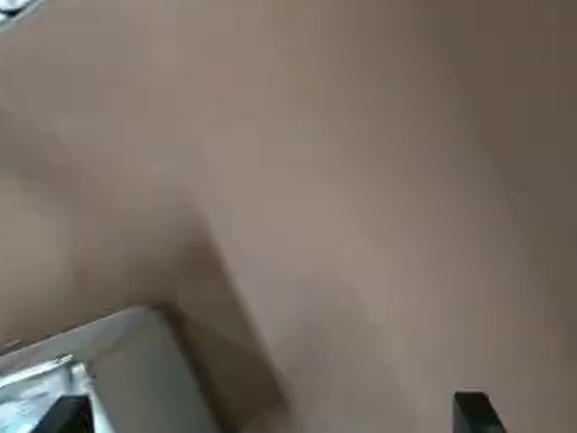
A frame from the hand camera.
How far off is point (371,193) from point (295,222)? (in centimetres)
6.8 cm
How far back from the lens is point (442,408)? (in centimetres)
52.0 cm
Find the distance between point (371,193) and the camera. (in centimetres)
49.5 cm
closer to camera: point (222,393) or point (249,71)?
point (249,71)
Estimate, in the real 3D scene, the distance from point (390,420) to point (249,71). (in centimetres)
30.2 cm
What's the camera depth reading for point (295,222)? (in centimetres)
52.5 cm
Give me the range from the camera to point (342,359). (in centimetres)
54.1 cm
